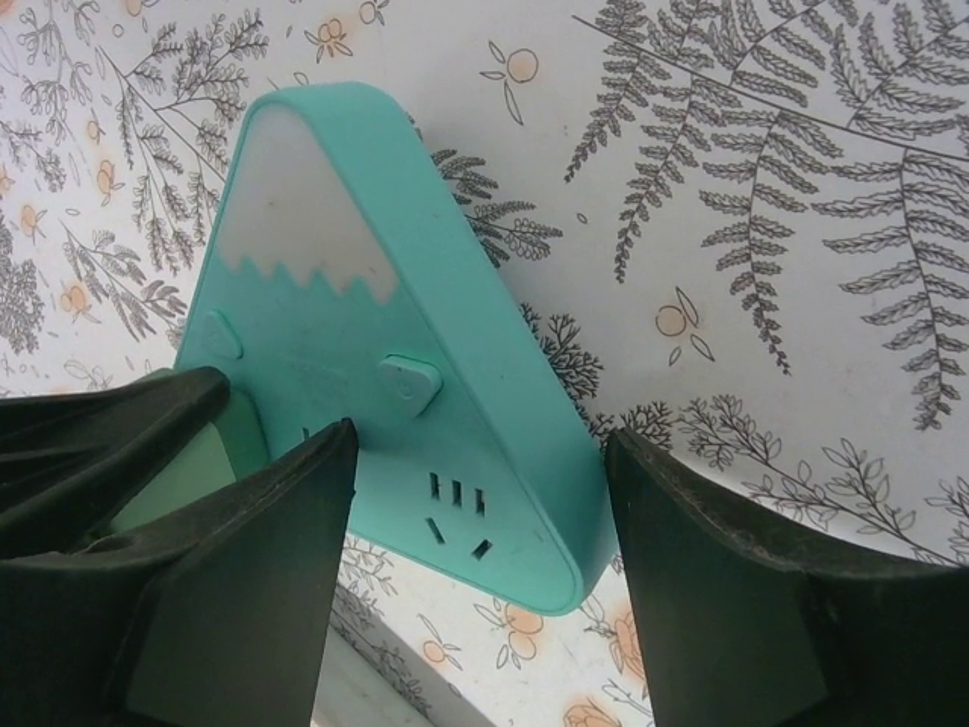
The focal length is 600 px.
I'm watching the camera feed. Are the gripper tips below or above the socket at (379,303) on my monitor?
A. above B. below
B. below
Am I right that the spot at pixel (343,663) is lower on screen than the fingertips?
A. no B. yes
B. yes
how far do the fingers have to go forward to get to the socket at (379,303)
0.9cm
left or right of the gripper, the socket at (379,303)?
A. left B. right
A. left
